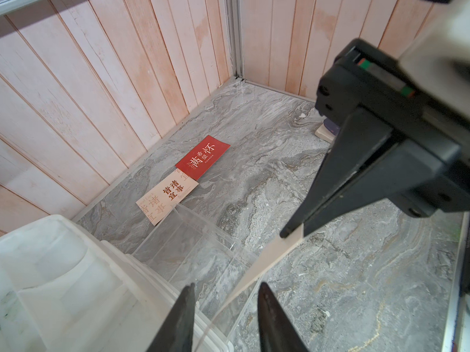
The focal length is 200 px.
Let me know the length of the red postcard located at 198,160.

132 mm end to end.

